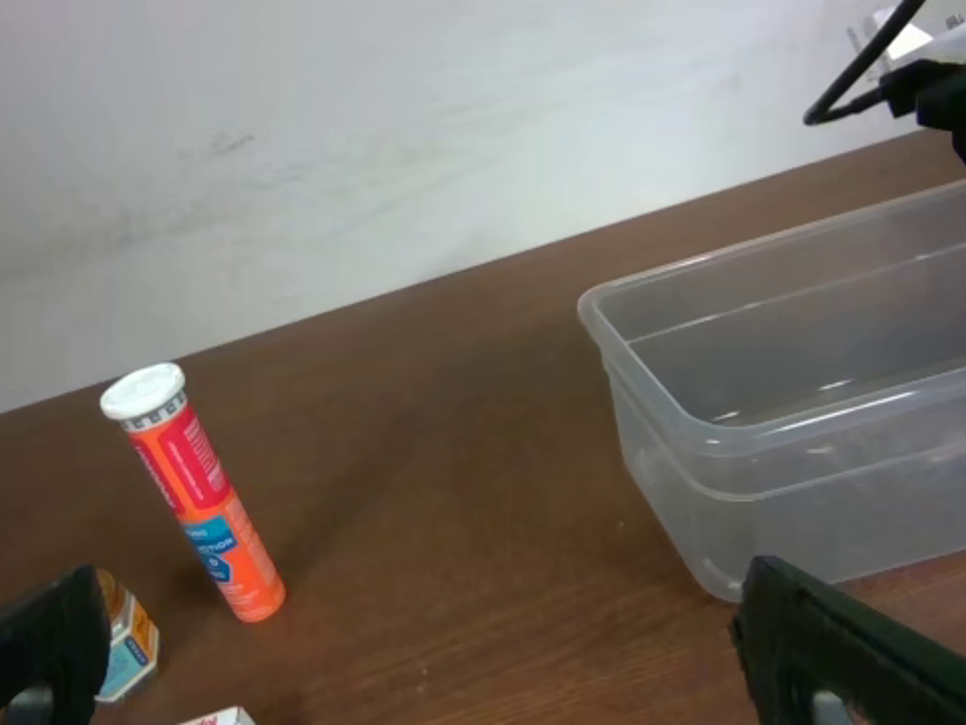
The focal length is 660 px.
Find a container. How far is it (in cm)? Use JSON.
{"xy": [836, 355], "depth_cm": 34.6}
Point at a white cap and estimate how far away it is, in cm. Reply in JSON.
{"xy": [147, 385], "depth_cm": 26.3}
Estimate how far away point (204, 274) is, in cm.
60.1
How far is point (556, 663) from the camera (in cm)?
26.5
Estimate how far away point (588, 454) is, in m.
0.367
